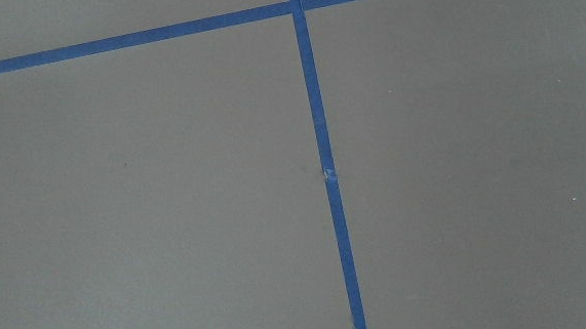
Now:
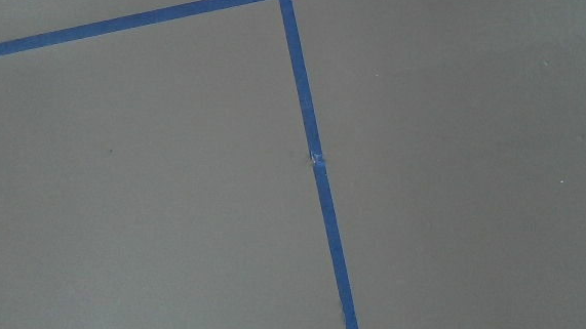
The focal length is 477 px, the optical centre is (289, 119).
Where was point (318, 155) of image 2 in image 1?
[331, 170]
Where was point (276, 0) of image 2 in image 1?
[290, 16]
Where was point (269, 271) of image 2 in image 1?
[281, 284]
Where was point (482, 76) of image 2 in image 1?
[496, 93]
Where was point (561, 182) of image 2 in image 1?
[574, 199]
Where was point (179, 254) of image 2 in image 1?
[192, 267]
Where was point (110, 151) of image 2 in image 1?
[124, 164]
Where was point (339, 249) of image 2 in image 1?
[350, 264]
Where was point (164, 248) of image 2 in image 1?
[178, 261]
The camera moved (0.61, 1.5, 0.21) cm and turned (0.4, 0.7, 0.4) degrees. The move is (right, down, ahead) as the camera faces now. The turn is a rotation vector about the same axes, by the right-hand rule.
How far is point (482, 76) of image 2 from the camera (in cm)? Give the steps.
Match in image 1: (496, 93)
Lens distortion: small
Without the rotation = (496, 93) rotated by (-0.4, -0.7, -0.4) degrees = (489, 95)
Disparity in y = 95 - 76 = 19 px
Pixels from centre = 95 - 119 = -24 px
Depth = (focal length * move down - pixels from centre * move ahead) / disparity = (477 * 1.5 - (-24) * 0.21) / 19 = (715.5 - (-5.04)) / 19 = 720.54 / 19 = 37.9 cm
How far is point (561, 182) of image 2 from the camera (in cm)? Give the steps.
Match in image 1: (574, 199)
Lens distortion: small
Without the rotation = (574, 199) rotated by (-0.4, -0.7, -0.4) degrees = (567, 200)
Disparity in y = 200 - 182 = 18 px
Pixels from centre = 200 - 119 = 81 px
Depth = (focal length * move down - pixels from centre * move ahead) / disparity = (477 * 1.5 - 81 * 0.21) / 18 = (715.5 - 17.01) / 18 = 698.49 / 18 = 38.8 cm
